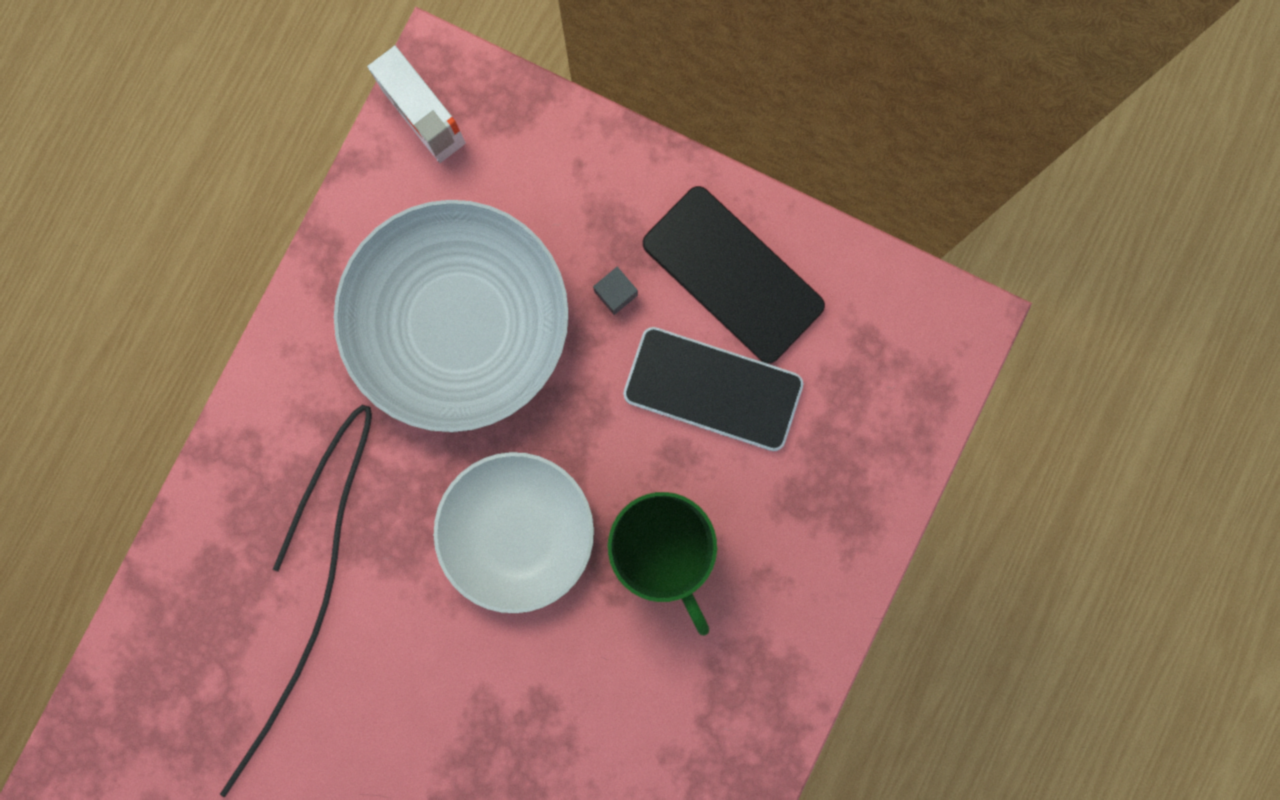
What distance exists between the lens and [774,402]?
1.06 meters

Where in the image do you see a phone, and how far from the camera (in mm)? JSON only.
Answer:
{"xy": [733, 274], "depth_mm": 1071}

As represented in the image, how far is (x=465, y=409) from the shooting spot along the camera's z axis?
1047mm

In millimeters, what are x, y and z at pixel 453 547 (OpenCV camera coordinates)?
(-154, 122, 1042)

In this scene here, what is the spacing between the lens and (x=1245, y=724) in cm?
188.4

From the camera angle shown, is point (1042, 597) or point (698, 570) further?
point (1042, 597)

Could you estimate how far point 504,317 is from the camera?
1.07 metres

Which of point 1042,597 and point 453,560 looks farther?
point 1042,597

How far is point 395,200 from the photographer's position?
1.08 m

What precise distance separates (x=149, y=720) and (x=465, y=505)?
31.6 centimetres

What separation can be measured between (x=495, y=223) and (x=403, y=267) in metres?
0.09

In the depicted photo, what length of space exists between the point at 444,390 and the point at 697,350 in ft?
0.71

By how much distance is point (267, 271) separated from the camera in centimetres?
194.9

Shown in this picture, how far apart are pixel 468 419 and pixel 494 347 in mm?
72

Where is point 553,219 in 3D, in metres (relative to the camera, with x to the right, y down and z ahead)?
(-0.074, -0.155, 1.084)

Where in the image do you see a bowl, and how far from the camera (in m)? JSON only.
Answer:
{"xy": [513, 532], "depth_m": 1.055}

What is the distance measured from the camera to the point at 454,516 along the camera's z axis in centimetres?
104.5

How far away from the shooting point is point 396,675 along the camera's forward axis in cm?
104.8

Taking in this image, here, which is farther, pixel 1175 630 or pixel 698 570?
pixel 1175 630
